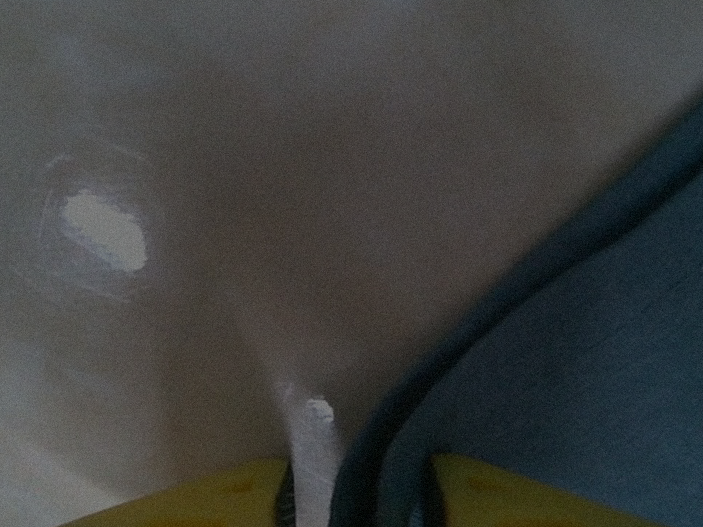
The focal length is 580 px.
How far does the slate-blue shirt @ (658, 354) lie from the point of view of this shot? 80 millimeters
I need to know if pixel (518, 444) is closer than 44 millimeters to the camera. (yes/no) no
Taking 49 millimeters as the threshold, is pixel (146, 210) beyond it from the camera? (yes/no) yes
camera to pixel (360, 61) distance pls 68 millimeters
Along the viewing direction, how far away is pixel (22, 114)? 68 millimeters
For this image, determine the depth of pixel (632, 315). 78 millimeters
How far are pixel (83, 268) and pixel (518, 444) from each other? 66 millimeters
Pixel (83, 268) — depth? 76 millimeters
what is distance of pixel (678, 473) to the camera 88 millimeters
